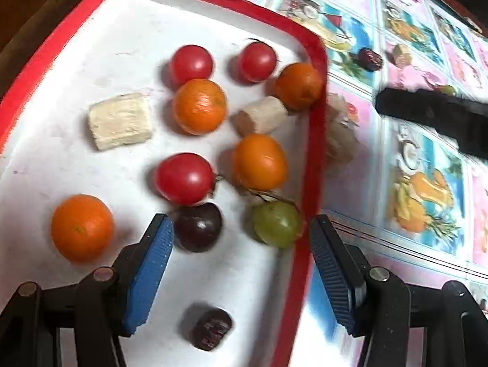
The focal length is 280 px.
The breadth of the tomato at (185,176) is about 3.0 cm.
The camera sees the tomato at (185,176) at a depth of 14.0 cm.
